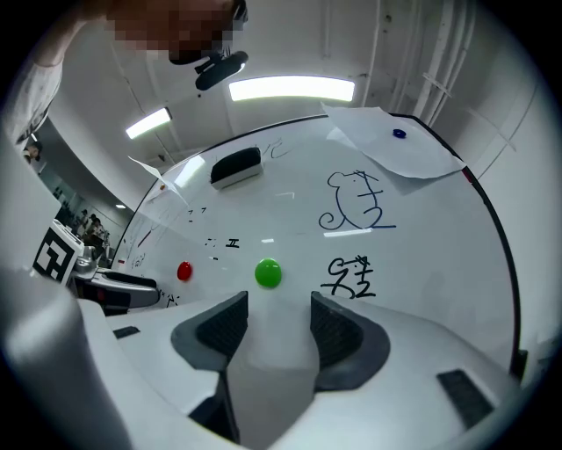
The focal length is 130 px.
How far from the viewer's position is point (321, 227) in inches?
5.88

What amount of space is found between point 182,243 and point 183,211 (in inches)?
3.92

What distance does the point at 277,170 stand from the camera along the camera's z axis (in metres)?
0.23

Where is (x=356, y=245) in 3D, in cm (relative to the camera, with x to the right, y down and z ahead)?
(7.9, 2.0, 12.6)

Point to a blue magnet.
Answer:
(399, 135)

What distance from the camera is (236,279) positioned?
5.82 inches

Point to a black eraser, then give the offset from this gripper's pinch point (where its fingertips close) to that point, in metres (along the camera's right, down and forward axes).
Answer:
(235,165), offset (-0.076, -0.166, 0.122)

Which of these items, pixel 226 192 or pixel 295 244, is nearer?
pixel 295 244

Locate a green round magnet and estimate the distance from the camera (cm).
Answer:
(268, 274), 13.4 cm

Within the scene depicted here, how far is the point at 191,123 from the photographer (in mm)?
1868

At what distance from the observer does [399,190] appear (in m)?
0.14

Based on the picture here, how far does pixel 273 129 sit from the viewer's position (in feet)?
1.15

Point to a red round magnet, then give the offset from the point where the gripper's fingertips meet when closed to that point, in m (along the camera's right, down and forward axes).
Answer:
(183, 270), offset (-0.139, 0.014, 0.063)

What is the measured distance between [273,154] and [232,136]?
245.0 centimetres

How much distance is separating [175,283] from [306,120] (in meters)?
0.49

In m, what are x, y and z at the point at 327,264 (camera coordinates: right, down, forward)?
(0.047, 0.039, 0.127)

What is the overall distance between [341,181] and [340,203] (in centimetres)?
4.1

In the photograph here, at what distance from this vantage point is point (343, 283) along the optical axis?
0.370 feet

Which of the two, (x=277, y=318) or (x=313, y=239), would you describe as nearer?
(x=277, y=318)

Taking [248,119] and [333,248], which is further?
[248,119]

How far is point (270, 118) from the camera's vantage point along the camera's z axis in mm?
1695
